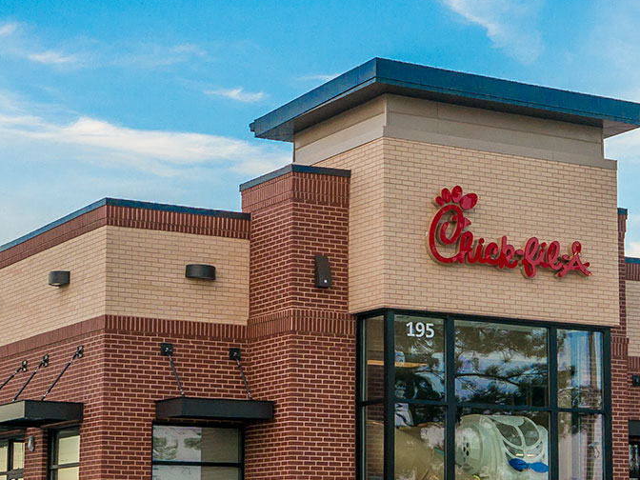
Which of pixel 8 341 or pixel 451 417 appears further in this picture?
pixel 8 341

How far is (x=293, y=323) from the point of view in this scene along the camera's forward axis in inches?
936

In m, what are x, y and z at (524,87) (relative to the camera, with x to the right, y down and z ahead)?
(3.47, -2.59, 24.85)

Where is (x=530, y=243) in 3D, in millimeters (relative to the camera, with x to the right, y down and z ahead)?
(3547, 56, 24559)

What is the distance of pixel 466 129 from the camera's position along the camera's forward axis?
24778 mm

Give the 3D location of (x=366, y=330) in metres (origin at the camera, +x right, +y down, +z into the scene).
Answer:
(0.77, 1.51, 24.24)

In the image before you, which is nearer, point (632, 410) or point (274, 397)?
point (274, 397)

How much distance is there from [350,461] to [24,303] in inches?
295

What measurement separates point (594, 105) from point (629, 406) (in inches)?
269

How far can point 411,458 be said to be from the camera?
2348 cm

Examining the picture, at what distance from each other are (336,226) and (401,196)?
1319 mm

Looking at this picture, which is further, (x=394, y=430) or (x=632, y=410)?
(x=632, y=410)

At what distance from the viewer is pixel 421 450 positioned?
927 inches

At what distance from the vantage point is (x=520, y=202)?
81.4 feet

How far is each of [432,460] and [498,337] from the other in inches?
94.8

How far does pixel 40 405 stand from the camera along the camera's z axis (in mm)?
24050

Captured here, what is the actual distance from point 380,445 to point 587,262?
4.94m

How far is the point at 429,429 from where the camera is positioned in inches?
931

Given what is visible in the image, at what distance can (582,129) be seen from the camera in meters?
25.9

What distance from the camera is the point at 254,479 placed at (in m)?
24.5

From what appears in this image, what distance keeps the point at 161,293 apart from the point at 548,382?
22.0 feet
